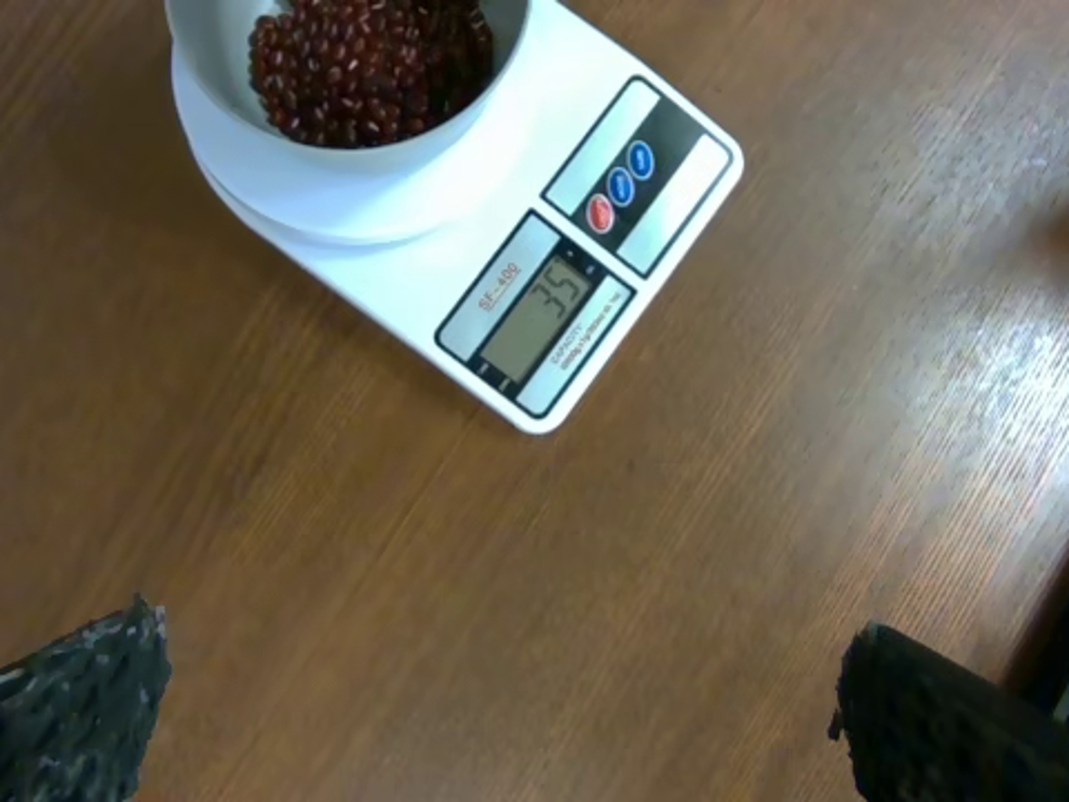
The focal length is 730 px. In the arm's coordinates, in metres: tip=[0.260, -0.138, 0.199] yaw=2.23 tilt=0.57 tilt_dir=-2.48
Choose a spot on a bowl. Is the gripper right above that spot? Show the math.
Bowl: pixel (219, 45)
Spot straight below the gripper: (511, 540)
Gap right in the picture ≈ -0.107 m
Gap up in the picture ≈ 0.177 m
Picture right, in the arm's axes = (cos(yaw), sin(yaw)) = (cos(2.23), sin(2.23)) = (-0.612, 0.790)
Picture up, in the arm's axes = (-sin(yaw), cos(yaw)) = (-0.790, -0.612)
Move = gap right × picture right + gap up × picture up = -0.107 × (-0.612, 0.790) + 0.177 × (-0.790, -0.612) = (-0.074, -0.193) m
New position = tip + move = (0.260, -0.138) + (-0.074, -0.193) = (0.186, -0.331) m
Distance to move = √((-0.074)² + (-0.193)²) = 0.207 m
Lined up (within 0.02 m)? 0.207 ≥ 0.02, so no
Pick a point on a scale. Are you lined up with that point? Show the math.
Scale: pixel (502, 248)
Spot straight below the gripper: (511, 540)
Gap right in the picture ≈ -0.005 m
Gap up in the picture ≈ 0.118 m
Picture right, in the arm's axes = (cos(yaw), sin(yaw)) = (cos(2.23), sin(2.23)) = (-0.612, 0.790)
Picture up, in the arm's axes = (-sin(yaw), cos(yaw)) = (-0.790, -0.612)
Move = gap right × picture right + gap up × picture up = -0.005 × (-0.612, 0.790) + 0.118 × (-0.790, -0.612) = (-0.090, -0.076) m
New position = tip + move = (0.260, -0.138) + (-0.090, -0.076) = (0.170, -0.214) m
Distance to move = √((-0.090)² + (-0.076)²) = 0.118 m
Lined up (within 0.02 m)? 0.118 ≥ 0.02, so no
